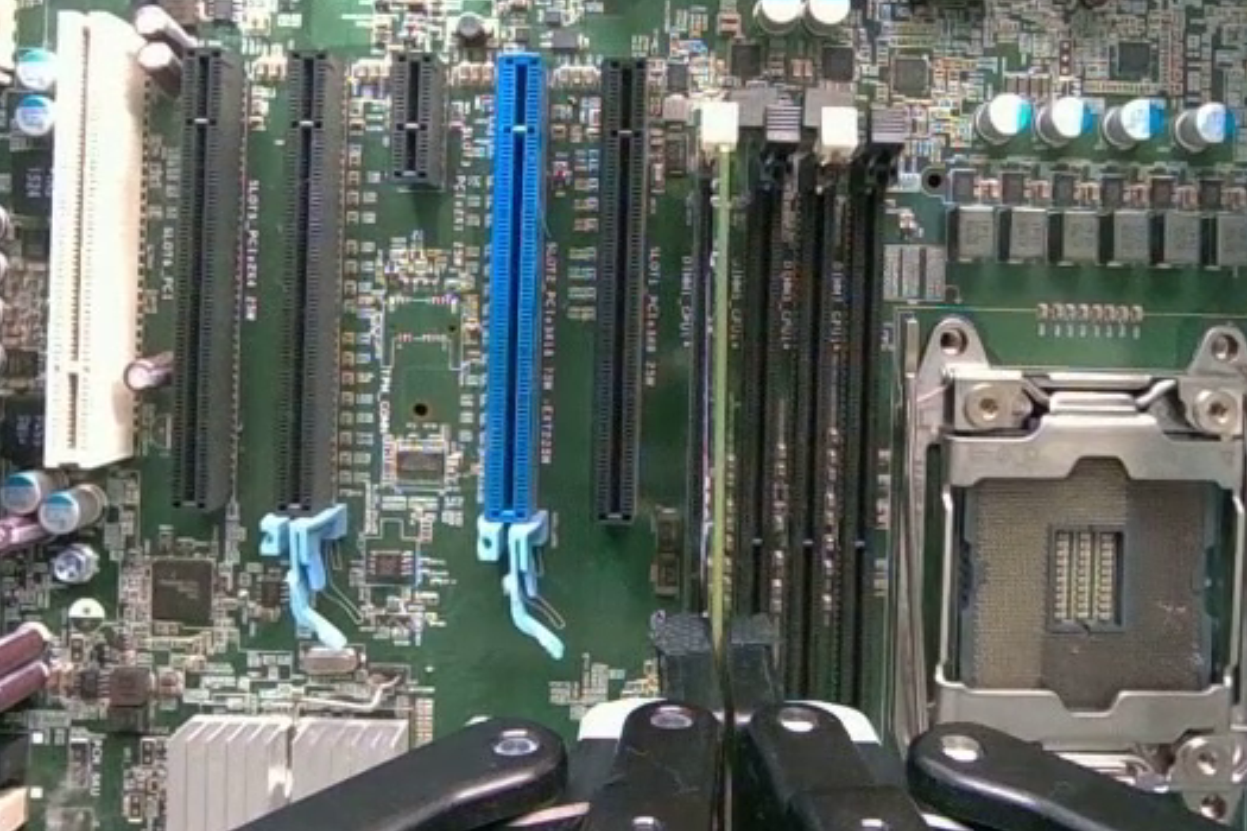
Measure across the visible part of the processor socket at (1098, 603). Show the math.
True size ~ 7.6 cm
Opposite edges: (1093, 754), (1106, 374)
Size in pixels = sqrt((1106 - 1093)**2 + (754 - 374)**2) = 380 px
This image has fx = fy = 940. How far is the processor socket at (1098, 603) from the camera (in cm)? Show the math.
Depth = focal length * true size / size in pixels = 940 * 7.6 / 380 = 18.8 cm
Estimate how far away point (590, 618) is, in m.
0.188
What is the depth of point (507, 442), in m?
0.180
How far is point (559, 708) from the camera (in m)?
0.188
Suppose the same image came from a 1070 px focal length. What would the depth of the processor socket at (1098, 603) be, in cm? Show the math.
Depth = focal length * true size / size in pixels = 1070 * 7.6 / 380 = 21.4 cm
